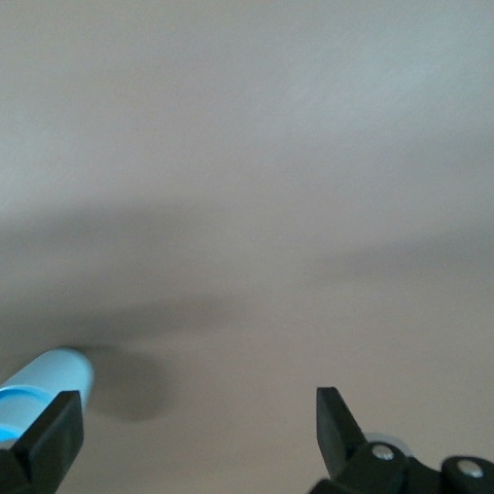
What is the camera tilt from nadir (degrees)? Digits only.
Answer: 14
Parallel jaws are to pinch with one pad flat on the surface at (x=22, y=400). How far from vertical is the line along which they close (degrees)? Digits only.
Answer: 82
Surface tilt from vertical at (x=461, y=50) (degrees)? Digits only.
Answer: 90
